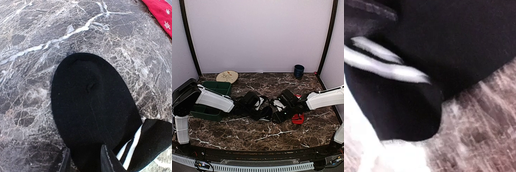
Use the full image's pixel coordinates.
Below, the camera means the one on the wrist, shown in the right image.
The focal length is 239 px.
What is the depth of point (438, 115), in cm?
11.8
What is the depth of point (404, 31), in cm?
12.0
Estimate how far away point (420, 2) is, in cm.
11.8
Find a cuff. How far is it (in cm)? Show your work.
Pixel: (398, 103)
Opposite edges: (367, 41), (423, 139)
Apparent span = √((423 - 367)² + (139 - 41)²) = 113 px
Actual span ≈ 5.9 cm
Distance from the camera = focal length × actual span / apparent span = 239 × 5.9 / 113 = 12.5 cm
